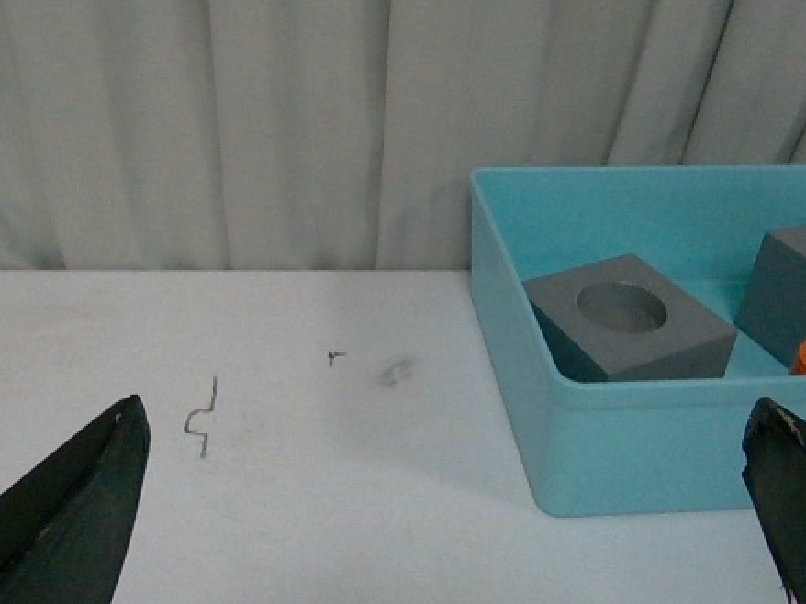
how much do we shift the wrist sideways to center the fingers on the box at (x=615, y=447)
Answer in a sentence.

The TCP must translate sideways to align with the box at (x=615, y=447), by 4.6 in right.

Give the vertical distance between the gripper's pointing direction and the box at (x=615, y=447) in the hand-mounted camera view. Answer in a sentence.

According to the wrist camera, the box at (x=615, y=447) sits relative to the claw's center line at 7.8 in down.

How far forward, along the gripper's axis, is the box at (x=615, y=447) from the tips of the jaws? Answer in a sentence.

Moving straight along its axis, the tool tip reaches the level of the box at (x=615, y=447) after 7.4 in.

